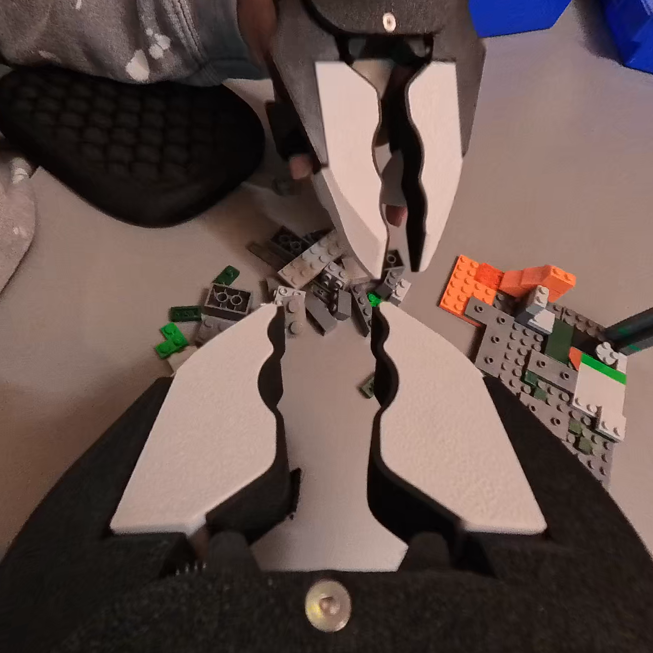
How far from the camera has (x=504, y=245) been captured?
29.0 cm

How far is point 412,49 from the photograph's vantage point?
0.170m

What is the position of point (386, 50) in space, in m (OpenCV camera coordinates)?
(0.027, -0.124, 0.176)

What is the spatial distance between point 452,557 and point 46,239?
26.4 centimetres

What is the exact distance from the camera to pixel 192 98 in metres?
0.272

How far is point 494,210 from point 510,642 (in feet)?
1.018

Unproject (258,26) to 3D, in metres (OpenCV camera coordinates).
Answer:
(-0.034, -0.152, 0.198)

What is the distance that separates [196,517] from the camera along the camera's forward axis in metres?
0.063

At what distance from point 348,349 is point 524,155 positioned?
0.841 feet

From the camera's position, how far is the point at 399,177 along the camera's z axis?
212mm

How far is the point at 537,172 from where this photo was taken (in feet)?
1.102

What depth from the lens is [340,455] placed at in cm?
20.3

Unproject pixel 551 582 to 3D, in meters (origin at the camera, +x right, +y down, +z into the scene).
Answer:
(0.032, 0.037, 0.054)

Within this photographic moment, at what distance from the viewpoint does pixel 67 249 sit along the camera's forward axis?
0.228m

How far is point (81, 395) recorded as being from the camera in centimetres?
19.4

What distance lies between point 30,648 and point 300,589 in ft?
0.113
